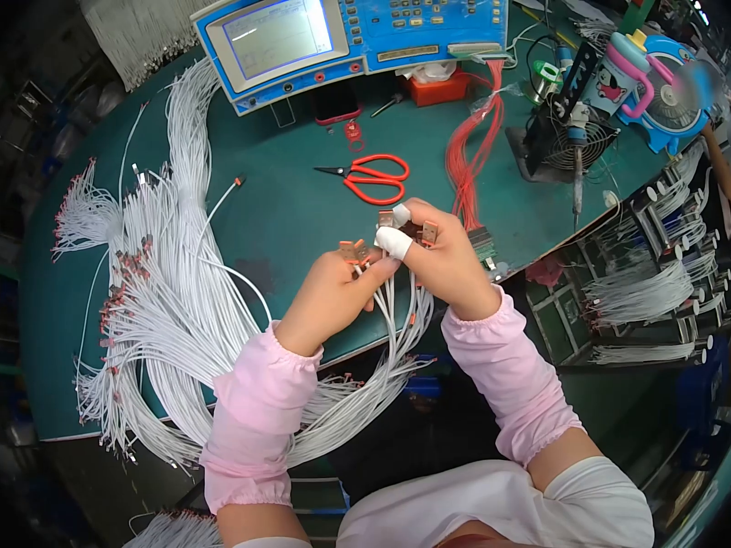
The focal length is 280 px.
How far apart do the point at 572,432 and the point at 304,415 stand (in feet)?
1.074

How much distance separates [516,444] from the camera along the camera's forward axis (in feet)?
0.785

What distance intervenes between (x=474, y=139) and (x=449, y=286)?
0.250 meters

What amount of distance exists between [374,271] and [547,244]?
256mm

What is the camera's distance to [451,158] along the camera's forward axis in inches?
13.88

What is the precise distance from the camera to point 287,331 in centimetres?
22.4

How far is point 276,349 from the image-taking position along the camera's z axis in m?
0.219

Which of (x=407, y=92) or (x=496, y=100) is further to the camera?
(x=407, y=92)

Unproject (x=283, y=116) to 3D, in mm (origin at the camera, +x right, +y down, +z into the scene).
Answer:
(-137, -259, 397)

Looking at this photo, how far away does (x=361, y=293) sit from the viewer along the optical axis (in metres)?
0.240

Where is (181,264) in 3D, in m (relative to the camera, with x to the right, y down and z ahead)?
(-0.251, -0.010, 0.324)

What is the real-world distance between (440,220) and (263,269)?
235mm

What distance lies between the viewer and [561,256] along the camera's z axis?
3.616 ft

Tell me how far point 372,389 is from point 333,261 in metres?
0.213

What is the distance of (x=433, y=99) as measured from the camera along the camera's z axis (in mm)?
382

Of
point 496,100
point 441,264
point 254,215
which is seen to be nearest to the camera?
point 441,264

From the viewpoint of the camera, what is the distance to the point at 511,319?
23.4 cm

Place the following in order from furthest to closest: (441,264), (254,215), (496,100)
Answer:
(254,215) > (496,100) > (441,264)

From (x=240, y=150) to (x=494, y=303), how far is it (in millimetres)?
440

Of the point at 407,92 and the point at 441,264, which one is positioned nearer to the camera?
the point at 441,264

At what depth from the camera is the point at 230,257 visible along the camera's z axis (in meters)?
0.362

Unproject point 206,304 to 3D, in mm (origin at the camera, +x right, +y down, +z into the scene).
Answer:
(-200, 39, 311)
